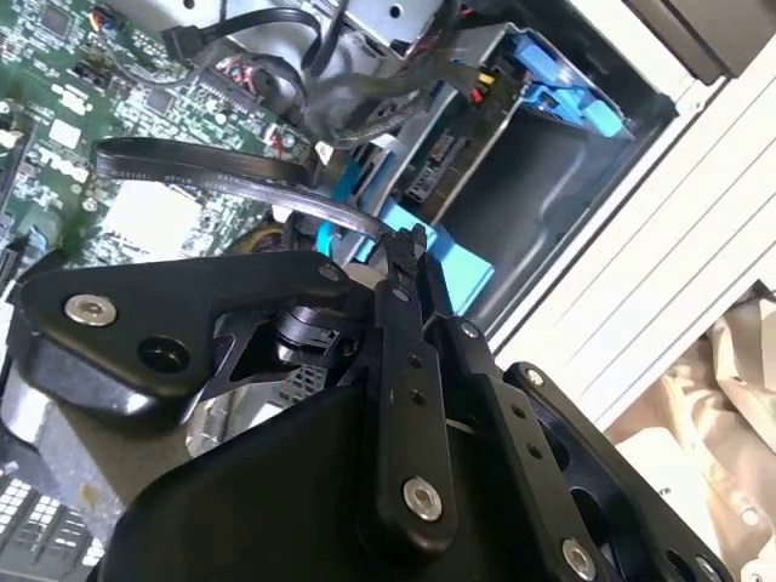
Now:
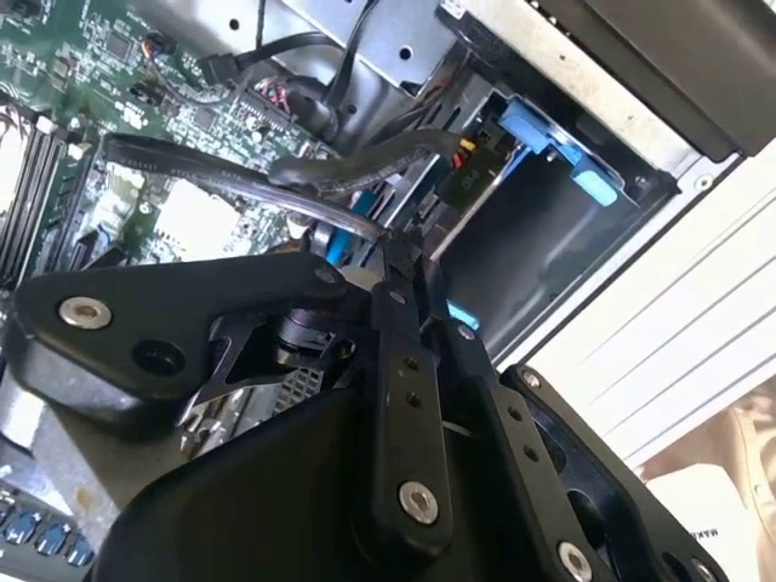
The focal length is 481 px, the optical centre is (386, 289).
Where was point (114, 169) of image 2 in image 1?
[51, 161]
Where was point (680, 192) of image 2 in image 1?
[678, 115]
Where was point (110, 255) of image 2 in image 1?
[48, 261]
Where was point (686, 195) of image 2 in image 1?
[683, 118]
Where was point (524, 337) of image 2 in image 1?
[540, 275]
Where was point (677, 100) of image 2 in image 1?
[677, 24]
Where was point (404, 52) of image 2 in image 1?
[394, 10]
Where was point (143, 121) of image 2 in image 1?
[87, 106]
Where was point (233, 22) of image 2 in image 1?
[188, 0]
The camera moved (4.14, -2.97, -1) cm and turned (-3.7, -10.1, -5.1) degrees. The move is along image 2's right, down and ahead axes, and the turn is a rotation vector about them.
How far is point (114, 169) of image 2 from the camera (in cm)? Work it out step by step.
Match in image 1: (51, 161)
Lens distortion: small
Without the rotation = (51, 161) rotated by (3.7, 10.1, 5.1) degrees = (171, 117)
Shift in x = 171 − 114 = 57 px
Pixels from centre = 171 − 386 = -215 px
Depth = (focal length × move right − pixels from centre × move ahead) / shift = (481 × 4.14 − (-215) × (-1)) / 57 = (1991.34 − 215) / 57 = 1776.34 / 57 = 31.2 cm
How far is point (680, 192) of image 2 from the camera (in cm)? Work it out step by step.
Match in image 1: (678, 115)
Lens distortion: small
Without the rotation = (678, 115) rotated by (3.7, 10.1, 5.1) degrees = (839, 86)
Shift in x = 839 − 680 = 159 px
Pixels from centre = 839 − 386 = 453 px
Depth = (focal length × move right − pixels from centre × move ahead) / shift = (481 × 4.14 − 453 × (-1)) / 159 = (1991.34 − (-453)) / 159 = 2444.34 / 159 = 15.4 cm
